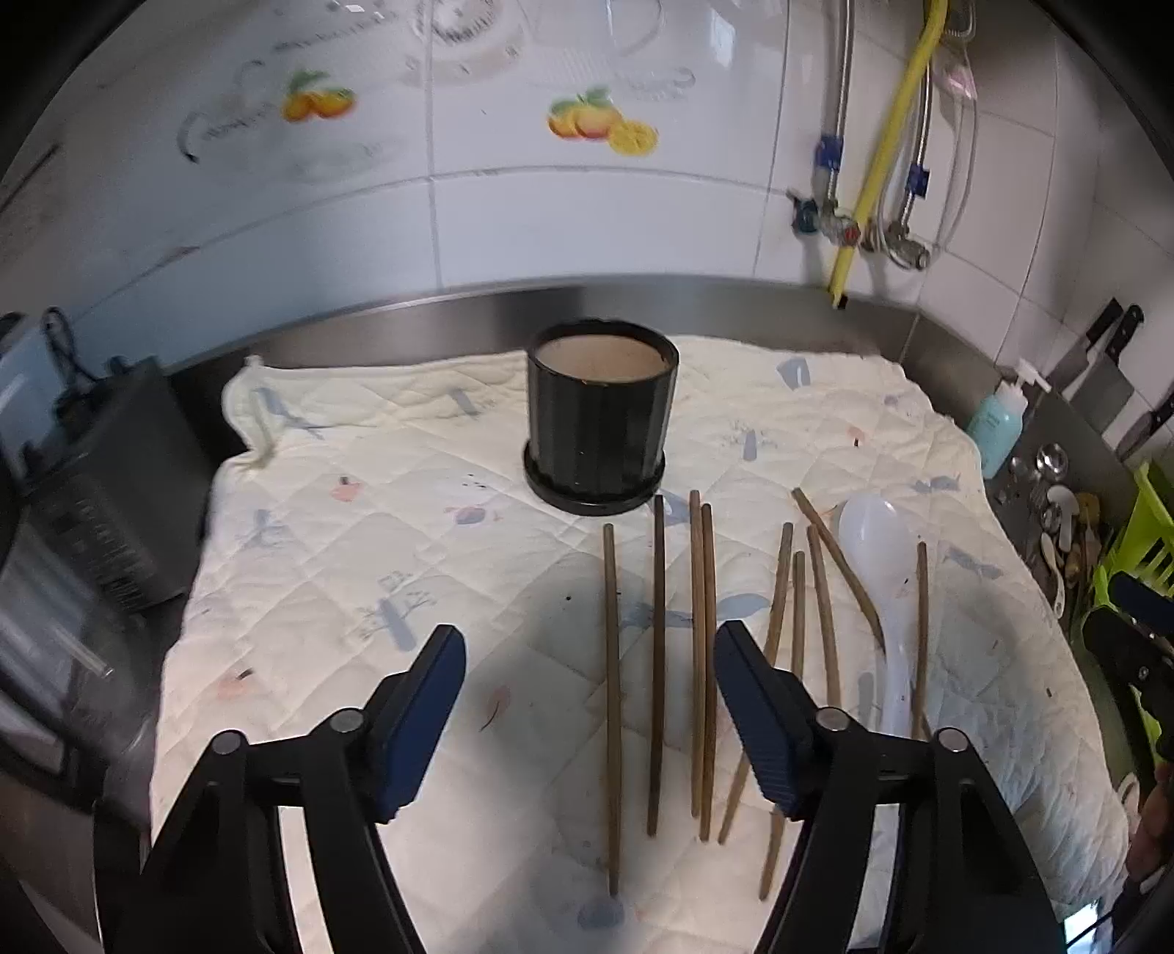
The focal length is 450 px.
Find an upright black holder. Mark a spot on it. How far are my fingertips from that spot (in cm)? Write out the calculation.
Where the fingertips would meet: pixel (586, 627), depth ≈ 13.1 cm
Upright black holder: pixel (599, 426), depth ≈ 27.8 cm
Ahead = object depth - fingertip depth = 27.8 - 13.1 = 14.7 cm
Right of the fingertips ≈ 0.7 cm
Down from the fingertips ≈ -8.6 cm
Distance = √(ahead² + right² + down²) = √(14.7² + 0.7² + (-8.6)²) = 17.0 cm
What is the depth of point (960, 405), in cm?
45.2
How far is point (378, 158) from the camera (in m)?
0.256
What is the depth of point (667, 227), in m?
0.373
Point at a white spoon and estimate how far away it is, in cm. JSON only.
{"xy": [877, 544], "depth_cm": 31.9}
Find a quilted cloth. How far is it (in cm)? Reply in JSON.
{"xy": [367, 514], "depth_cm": 31.8}
